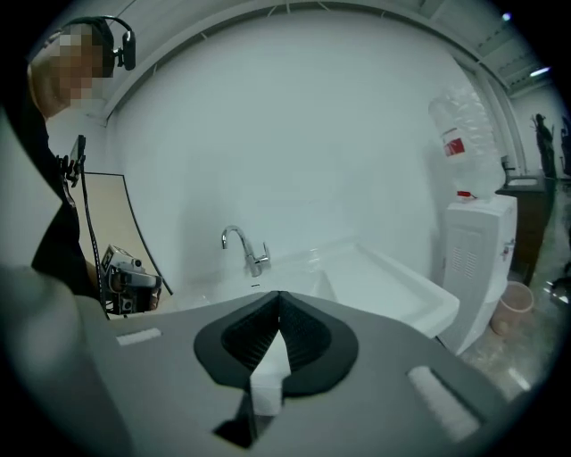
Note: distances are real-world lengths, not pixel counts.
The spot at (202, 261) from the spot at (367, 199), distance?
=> 942 mm
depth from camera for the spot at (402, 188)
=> 541 mm
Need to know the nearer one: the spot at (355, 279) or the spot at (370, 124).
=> the spot at (355, 279)
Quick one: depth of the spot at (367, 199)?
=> 574 mm
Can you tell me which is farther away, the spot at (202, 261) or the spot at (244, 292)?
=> the spot at (202, 261)
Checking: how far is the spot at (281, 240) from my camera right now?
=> 645 mm
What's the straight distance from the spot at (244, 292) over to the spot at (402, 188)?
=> 909 mm
